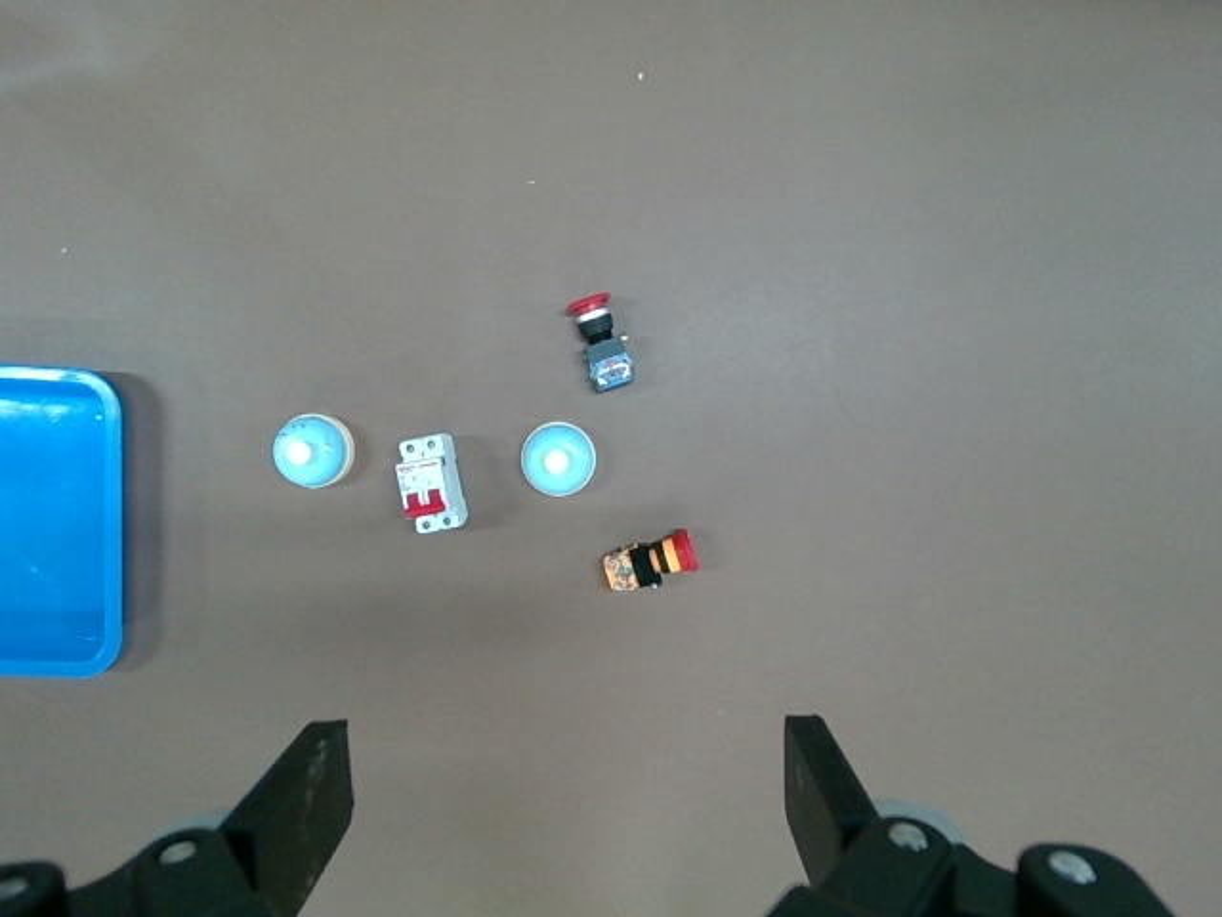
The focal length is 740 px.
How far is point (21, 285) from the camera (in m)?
0.631
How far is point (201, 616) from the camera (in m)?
0.656
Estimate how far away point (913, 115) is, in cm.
62.7
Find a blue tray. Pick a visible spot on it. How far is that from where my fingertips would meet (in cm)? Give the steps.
Where the fingertips would meet: pixel (566, 730), depth ~ 16.4 cm
Blue tray: pixel (62, 415), depth ~ 63.6 cm
Ahead = object depth - fingertip depth = 63.6 - 16.4 = 47.2 cm
Right of the fingertips ~ -47.0 cm
Down from the fingertips ~ -10.0 cm
Straight-line distance = sqrt(ahead**2 + right**2 + down**2) = sqrt(47.2**2 + (-47.0)**2 + (-10.0)**2) = 67.4 cm
